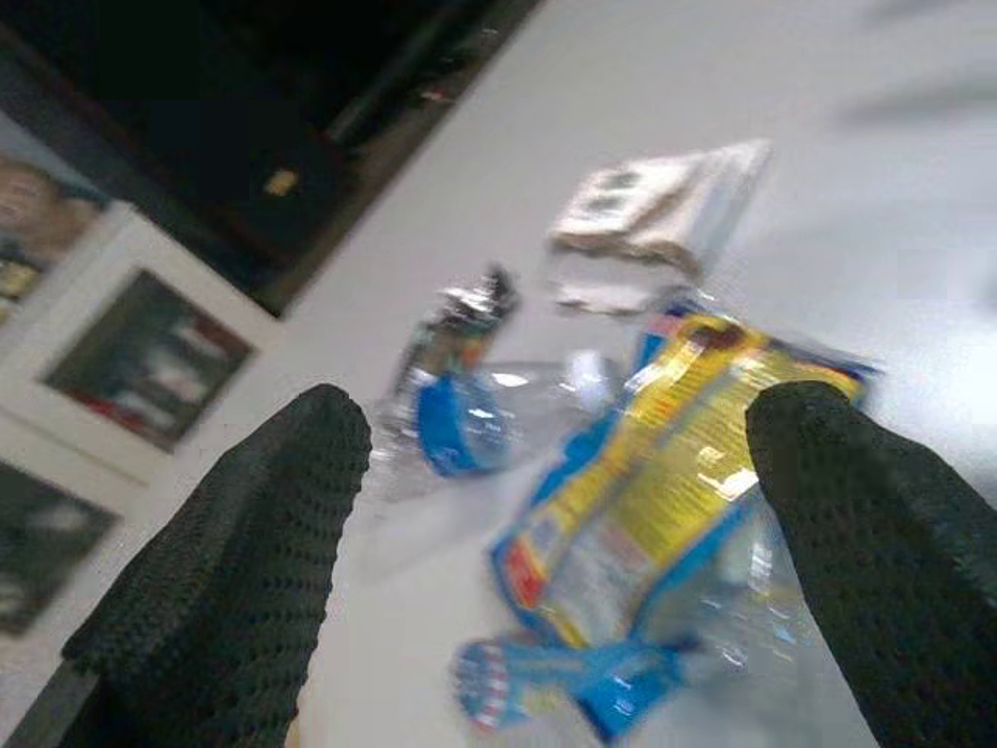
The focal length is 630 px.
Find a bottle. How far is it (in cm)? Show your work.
Pixel: (483, 419)
Edges: (472, 370), (502, 468)
Apparent size = √((502 − 472)² + (468 − 370)²) = 102 px
Real size ≈ 5.0 cm
Depth = focal length × real size ÷ apparent size = 630 × 5.0 ÷ 102 = 30.9 cm
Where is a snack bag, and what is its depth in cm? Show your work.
Pixel: (639, 522)
Edges: (564, 642), (776, 339)
Apparent size = √((776 − 564)² + (642 − 339)²) = 370 px
Real size ≈ 12.6 cm
Depth = focal length × real size ÷ apparent size = 630 × 12.6 ÷ 370 = 21.5 cm
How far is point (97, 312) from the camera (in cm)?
94.3
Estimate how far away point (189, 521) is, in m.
0.066
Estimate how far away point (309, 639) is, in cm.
7.7
